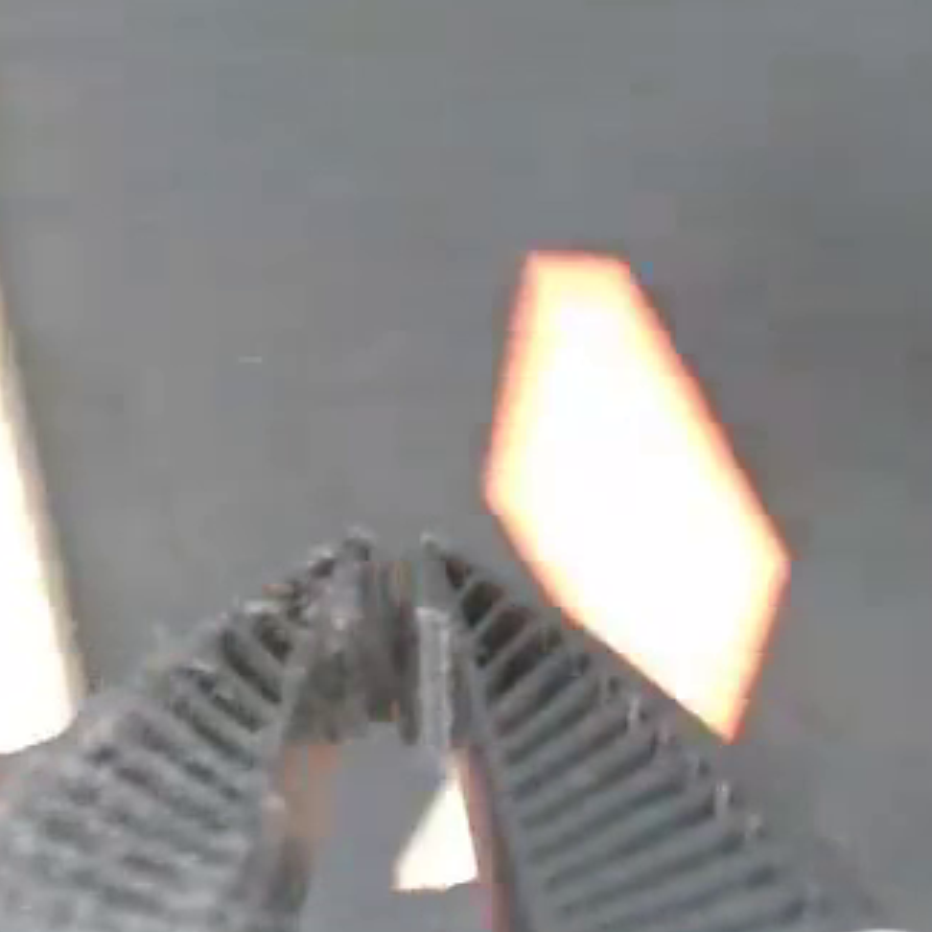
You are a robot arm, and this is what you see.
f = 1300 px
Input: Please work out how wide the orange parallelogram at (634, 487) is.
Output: 34 mm
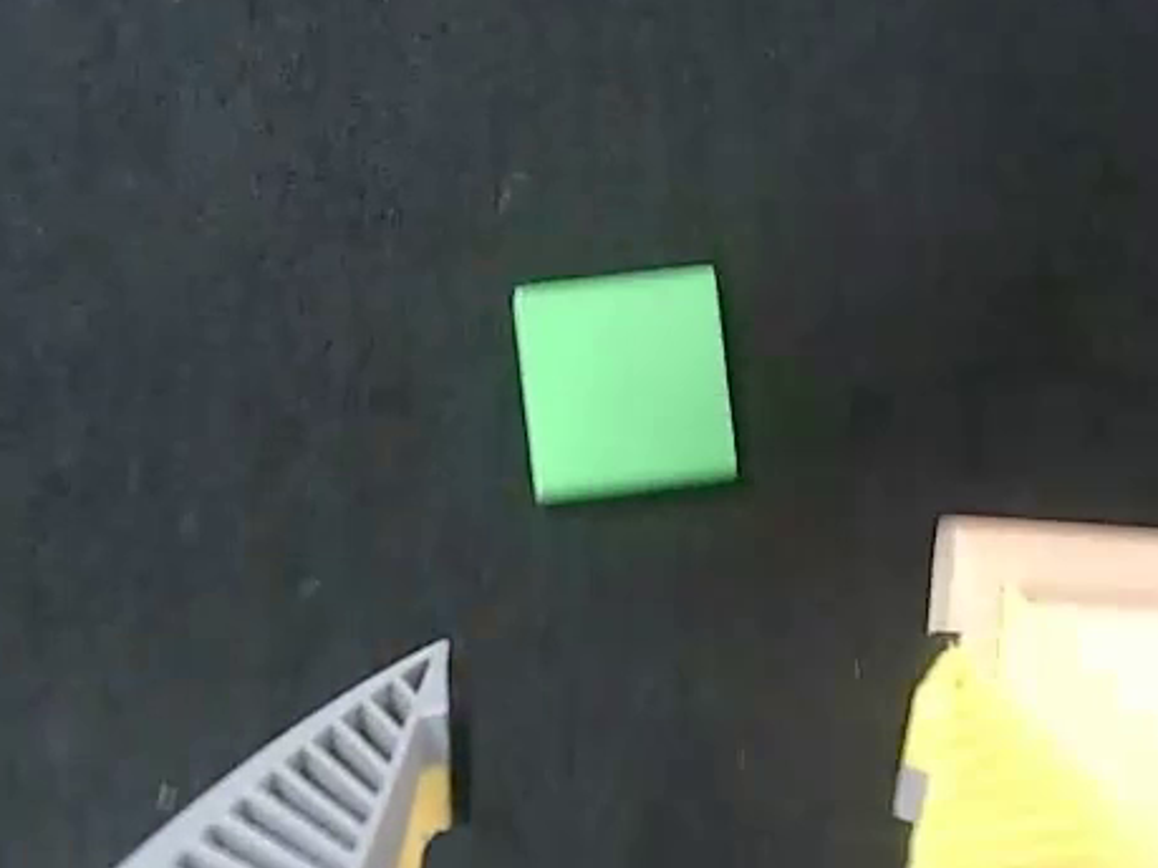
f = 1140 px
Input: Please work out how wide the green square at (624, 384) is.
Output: 36 mm
